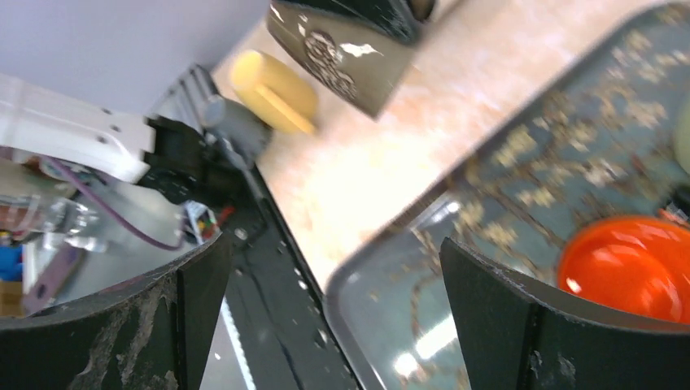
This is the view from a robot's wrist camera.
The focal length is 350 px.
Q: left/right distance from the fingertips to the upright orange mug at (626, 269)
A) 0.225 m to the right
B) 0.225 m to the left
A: A
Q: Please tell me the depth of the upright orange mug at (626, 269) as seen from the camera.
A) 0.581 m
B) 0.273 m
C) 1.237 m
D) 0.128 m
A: B
